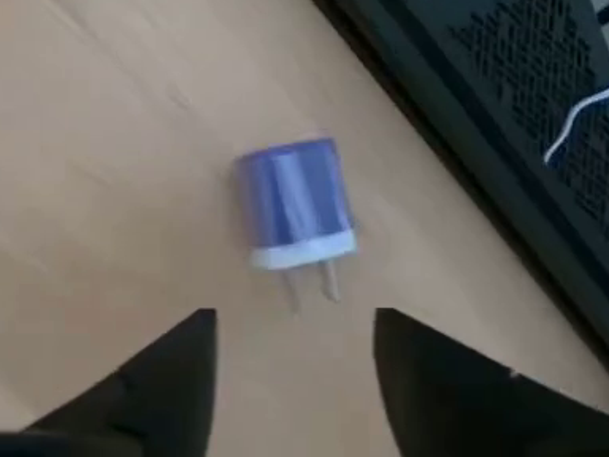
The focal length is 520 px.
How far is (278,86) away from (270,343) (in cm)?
8.9

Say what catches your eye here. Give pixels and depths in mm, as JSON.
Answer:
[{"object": "small purple plug block", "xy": [294, 203], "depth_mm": 150}, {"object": "black frame rail", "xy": [481, 127], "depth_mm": 185}]

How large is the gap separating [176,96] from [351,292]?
0.299ft

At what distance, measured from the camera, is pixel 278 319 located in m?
0.179

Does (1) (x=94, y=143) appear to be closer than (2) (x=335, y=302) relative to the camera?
Yes

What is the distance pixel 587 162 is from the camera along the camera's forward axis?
548 millimetres

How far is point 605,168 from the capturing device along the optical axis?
0.558 m

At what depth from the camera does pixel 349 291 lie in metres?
0.187

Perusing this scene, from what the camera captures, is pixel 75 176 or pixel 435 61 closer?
pixel 75 176

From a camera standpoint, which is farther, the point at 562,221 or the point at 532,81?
the point at 532,81

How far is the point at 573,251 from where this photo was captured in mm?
199

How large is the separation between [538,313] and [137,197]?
0.161 m

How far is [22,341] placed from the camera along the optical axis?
0.501 ft

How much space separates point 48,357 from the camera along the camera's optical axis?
0.155 metres

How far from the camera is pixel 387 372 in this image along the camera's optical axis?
99 millimetres

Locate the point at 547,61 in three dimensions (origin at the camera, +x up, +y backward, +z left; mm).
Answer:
(163, -531, -235)

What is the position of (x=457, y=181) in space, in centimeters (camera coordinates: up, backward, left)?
(1.8, -20.2, -5.7)

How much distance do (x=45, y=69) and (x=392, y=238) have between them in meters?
0.130
